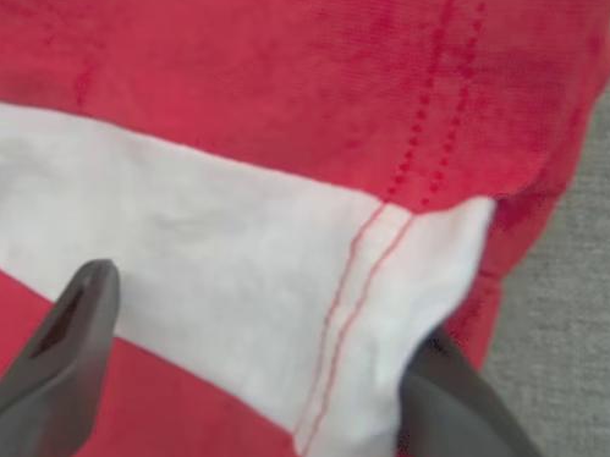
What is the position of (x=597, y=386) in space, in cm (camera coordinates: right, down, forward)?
(4.9, 2.7, 10.9)

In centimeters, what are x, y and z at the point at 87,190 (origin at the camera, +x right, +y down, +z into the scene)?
(-4.4, -0.8, 11.6)

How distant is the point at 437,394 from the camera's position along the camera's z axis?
0.268ft

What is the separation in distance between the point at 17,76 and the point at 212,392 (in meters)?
0.074

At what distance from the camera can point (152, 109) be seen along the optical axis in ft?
0.363

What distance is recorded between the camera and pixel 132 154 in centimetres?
11.1

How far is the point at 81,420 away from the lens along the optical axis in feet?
0.272

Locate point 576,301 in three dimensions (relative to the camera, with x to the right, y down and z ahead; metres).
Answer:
(0.048, 0.013, 0.116)

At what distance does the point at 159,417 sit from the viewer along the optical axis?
0.107 m

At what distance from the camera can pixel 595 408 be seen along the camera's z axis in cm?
10.8

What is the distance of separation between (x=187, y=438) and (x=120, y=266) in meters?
0.034

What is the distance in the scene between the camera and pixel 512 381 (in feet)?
0.366

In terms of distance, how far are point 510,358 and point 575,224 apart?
1.14 inches

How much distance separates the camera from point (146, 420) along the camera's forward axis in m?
0.107

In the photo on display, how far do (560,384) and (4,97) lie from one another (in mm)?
119

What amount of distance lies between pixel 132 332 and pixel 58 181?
1.41 inches

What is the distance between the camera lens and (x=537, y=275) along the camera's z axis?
0.389 ft
